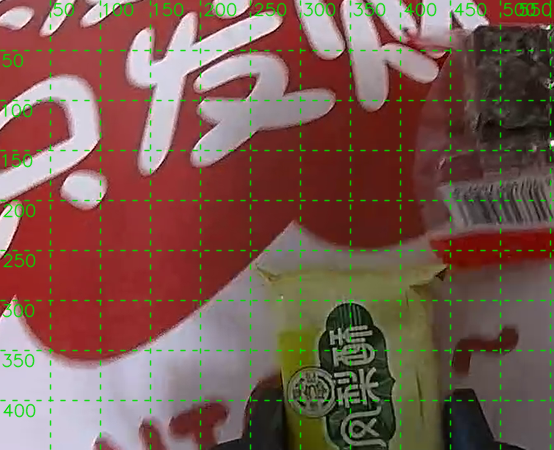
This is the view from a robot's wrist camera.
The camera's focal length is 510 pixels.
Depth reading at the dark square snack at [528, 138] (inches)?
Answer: around 5.5 inches
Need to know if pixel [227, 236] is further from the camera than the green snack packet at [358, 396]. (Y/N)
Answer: Y
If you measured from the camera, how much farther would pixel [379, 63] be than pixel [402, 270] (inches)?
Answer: around 2.0 inches
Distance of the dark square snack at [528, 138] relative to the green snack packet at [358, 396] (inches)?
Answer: around 3.7 inches
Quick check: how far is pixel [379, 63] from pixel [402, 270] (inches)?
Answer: around 3.3 inches
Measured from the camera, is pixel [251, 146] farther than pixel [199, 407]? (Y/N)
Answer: Y
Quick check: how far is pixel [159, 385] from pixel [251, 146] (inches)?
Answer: around 3.1 inches
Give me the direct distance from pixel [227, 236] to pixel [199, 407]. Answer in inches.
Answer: around 2.0 inches
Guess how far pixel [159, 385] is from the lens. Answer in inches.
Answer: around 5.4 inches
